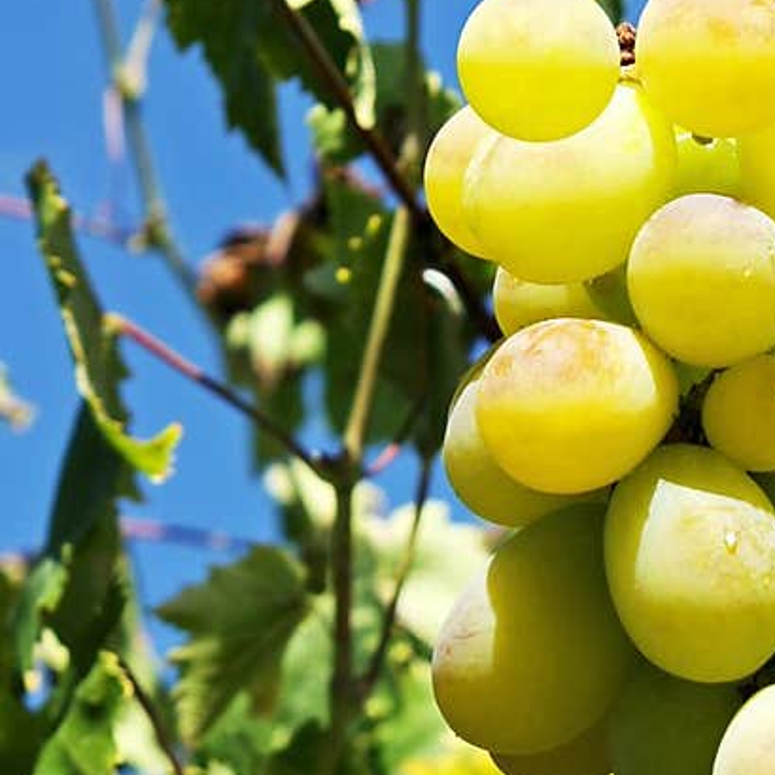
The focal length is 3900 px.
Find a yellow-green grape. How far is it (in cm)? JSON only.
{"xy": [533, 641], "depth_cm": 42.3}
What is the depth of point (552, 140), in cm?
43.2
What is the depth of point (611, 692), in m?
0.430
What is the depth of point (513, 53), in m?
0.427
